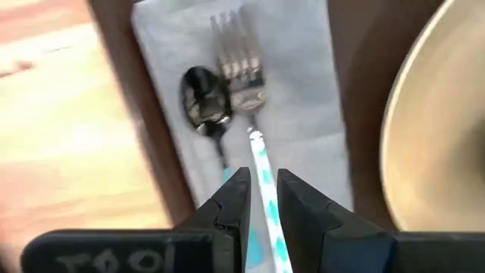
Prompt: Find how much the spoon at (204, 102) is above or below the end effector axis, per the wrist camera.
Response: Jog 22 mm up.

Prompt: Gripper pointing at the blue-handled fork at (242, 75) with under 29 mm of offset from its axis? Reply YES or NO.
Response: NO

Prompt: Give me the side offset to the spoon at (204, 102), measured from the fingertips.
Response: Just about 36 mm to the left.

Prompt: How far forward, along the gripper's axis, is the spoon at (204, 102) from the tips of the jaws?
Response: 63 mm more.

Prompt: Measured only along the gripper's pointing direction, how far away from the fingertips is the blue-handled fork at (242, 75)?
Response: 72 mm ahead.

